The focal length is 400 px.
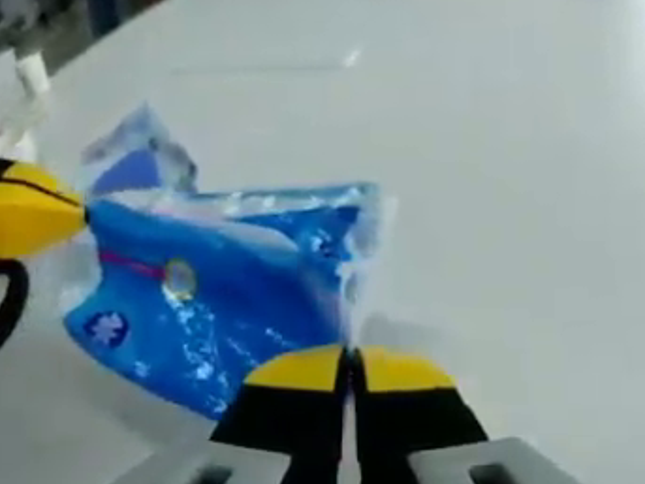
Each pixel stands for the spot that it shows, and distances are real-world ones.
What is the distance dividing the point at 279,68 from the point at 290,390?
0.43 metres

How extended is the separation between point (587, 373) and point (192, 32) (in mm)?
759

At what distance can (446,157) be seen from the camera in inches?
11.36

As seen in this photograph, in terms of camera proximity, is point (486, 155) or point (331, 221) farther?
point (486, 155)

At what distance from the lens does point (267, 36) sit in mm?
536

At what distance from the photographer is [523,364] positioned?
0.18 metres

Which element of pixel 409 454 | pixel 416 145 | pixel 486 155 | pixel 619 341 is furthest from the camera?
pixel 416 145

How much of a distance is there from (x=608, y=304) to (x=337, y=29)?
49.2 centimetres

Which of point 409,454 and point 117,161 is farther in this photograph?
point 117,161

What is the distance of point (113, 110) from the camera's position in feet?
1.57

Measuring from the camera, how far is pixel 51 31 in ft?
11.71

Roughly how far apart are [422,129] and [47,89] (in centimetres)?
77.6

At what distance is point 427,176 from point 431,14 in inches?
14.27

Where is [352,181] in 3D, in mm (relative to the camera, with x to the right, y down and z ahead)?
(22, -44, 291)

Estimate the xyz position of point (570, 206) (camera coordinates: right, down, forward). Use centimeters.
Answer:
(16.7, -1.8, 23.2)

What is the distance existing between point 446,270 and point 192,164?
233 mm

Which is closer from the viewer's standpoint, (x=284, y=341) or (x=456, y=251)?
(x=284, y=341)

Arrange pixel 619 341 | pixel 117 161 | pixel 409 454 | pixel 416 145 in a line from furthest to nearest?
pixel 117 161 > pixel 416 145 > pixel 619 341 > pixel 409 454

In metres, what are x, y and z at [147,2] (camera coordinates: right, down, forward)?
(-1.581, -1.996, 2.771)

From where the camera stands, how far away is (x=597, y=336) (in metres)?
0.17

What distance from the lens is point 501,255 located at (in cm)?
22.3

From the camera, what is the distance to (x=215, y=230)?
14.7 cm

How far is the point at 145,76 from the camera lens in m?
0.54
